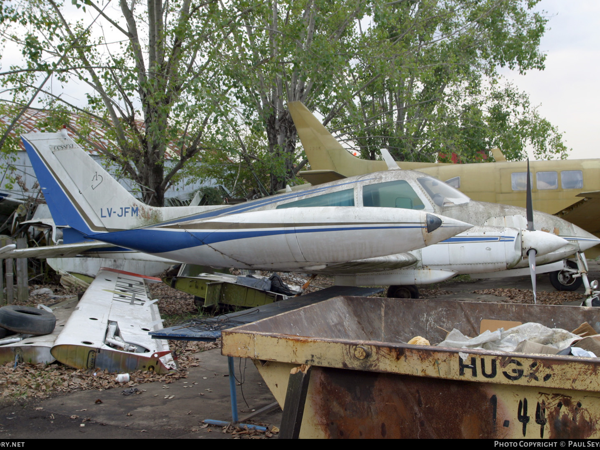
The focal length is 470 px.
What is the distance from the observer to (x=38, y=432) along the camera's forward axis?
3853mm

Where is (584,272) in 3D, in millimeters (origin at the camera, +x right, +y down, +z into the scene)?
(5484, 908, 9041)

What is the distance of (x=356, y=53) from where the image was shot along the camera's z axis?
619 inches

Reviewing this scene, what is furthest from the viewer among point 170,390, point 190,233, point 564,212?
point 564,212

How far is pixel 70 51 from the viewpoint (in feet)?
40.3

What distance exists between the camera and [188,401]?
4630 mm

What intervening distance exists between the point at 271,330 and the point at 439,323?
1.90 m

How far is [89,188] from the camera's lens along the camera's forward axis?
31.0ft

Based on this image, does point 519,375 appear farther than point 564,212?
No

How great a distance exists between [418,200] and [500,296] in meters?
4.45

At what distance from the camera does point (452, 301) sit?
14.5 ft

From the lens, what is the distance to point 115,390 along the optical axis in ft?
16.1

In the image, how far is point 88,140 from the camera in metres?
14.3

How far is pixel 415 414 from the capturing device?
2.61 meters

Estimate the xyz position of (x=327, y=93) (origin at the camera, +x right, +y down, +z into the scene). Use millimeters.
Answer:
(893, -4354, 15380)

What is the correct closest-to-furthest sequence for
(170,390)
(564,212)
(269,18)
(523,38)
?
1. (170,390)
2. (564,212)
3. (269,18)
4. (523,38)

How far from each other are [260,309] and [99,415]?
6.47 feet

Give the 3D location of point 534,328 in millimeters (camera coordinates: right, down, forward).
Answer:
(1812, 798, 3616)

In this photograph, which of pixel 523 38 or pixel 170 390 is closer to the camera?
pixel 170 390

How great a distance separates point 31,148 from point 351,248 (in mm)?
6951

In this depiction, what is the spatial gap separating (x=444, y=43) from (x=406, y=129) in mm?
6362

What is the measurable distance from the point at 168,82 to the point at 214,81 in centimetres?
130
